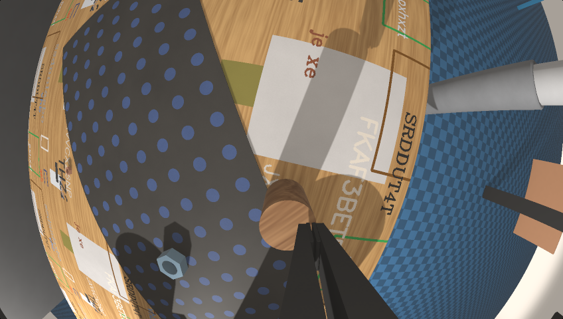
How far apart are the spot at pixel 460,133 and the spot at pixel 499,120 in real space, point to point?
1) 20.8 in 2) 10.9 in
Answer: 1
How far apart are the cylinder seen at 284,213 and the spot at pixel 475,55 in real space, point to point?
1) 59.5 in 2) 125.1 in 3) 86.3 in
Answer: 1
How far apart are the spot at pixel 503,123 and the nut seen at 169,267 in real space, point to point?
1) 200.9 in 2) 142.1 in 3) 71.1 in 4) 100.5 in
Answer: 3
